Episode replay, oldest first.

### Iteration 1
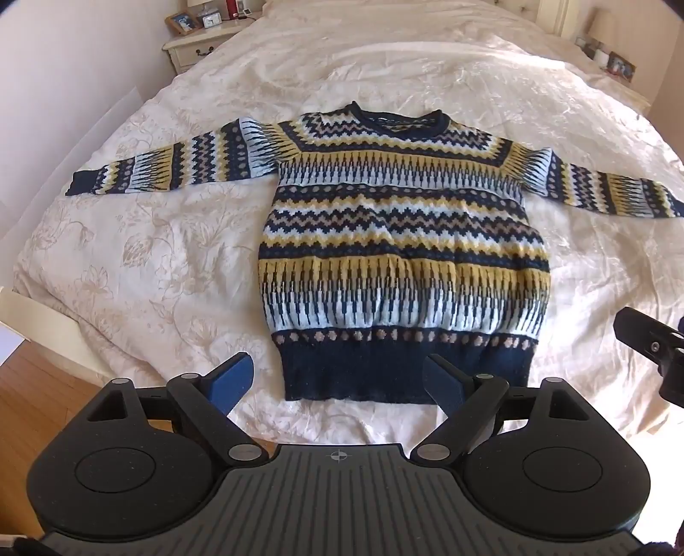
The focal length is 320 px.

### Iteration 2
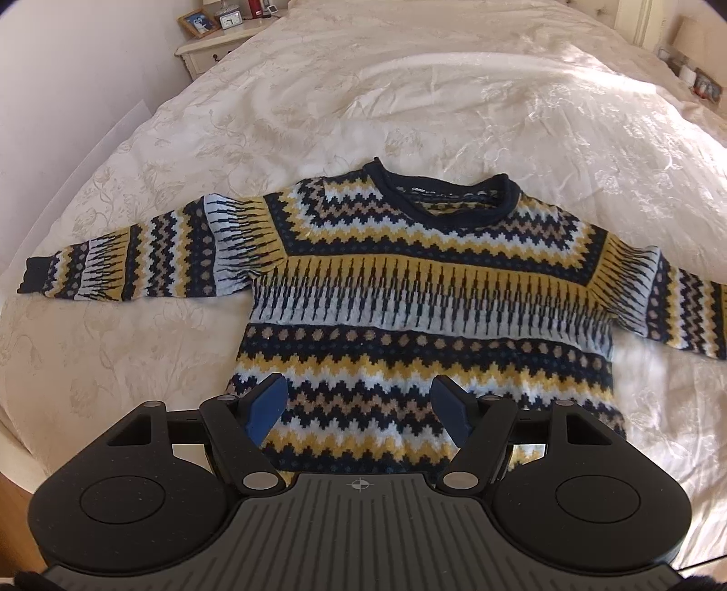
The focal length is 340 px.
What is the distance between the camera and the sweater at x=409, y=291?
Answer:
approximately 329 mm
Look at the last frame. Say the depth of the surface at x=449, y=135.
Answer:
approximately 437 mm
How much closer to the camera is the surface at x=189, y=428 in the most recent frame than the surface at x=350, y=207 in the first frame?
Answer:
329 mm
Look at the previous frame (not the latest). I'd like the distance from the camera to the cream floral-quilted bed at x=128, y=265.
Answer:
approximately 374 mm
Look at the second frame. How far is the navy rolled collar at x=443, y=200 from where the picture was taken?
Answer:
approximately 383 mm
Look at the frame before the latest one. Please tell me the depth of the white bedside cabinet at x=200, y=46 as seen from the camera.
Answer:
approximately 1309 mm
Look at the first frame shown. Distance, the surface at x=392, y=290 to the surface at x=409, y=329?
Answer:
approximately 48 mm
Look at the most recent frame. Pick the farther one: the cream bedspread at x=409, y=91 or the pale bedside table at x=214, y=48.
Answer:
the pale bedside table
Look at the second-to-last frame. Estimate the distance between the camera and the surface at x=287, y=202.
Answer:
approximately 424 mm
